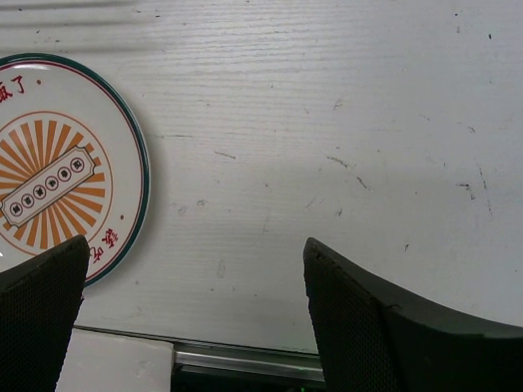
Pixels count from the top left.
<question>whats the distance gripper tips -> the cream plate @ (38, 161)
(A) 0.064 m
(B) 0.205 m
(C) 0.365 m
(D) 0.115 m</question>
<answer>B</answer>
